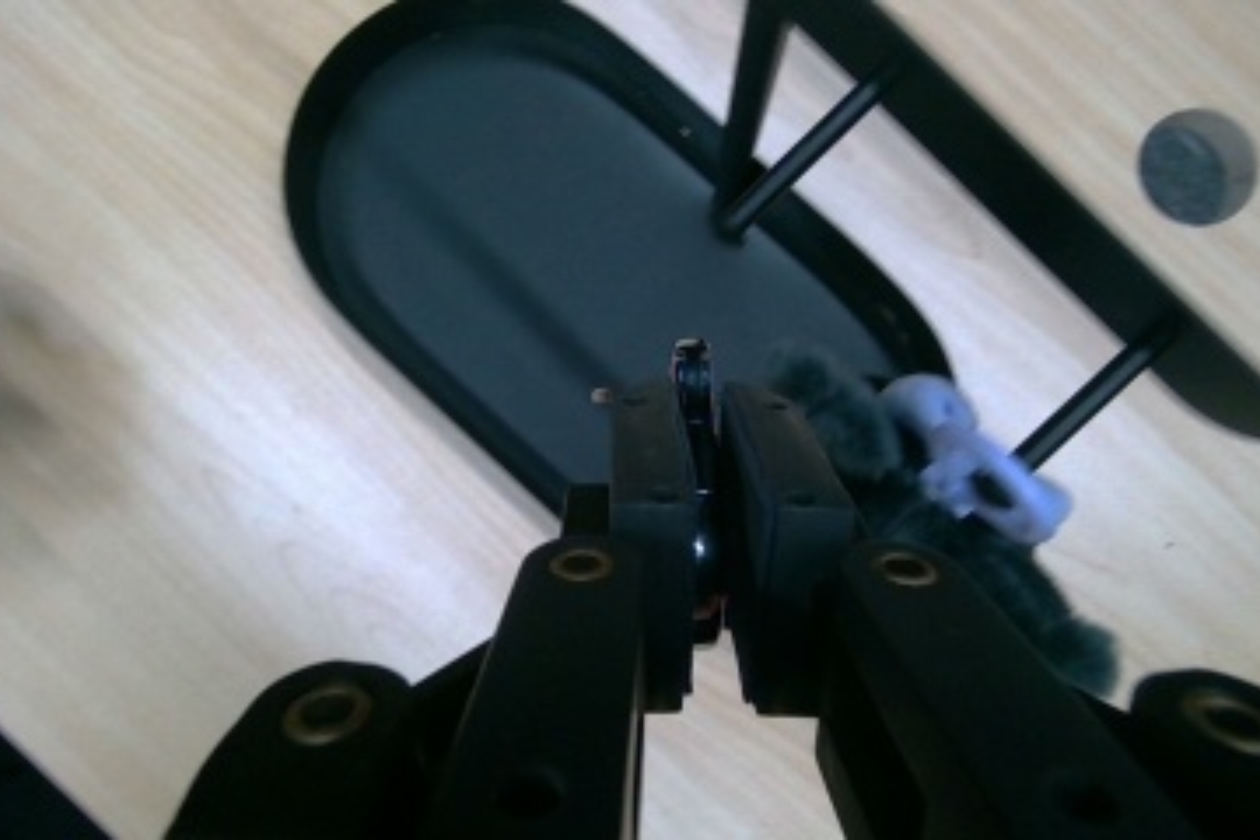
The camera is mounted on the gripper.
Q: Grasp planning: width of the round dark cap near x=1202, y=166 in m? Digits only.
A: 0.050
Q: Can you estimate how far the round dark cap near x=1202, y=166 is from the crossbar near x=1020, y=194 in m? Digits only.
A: 0.262
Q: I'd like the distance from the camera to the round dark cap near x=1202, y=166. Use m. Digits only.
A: 0.318
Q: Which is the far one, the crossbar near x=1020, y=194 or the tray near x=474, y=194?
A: tray
